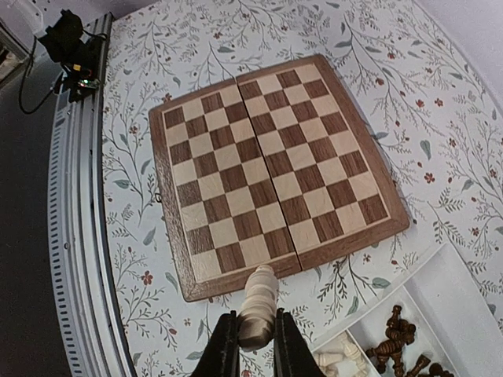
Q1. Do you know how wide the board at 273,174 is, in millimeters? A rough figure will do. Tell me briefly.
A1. Just about 283 millimetres.

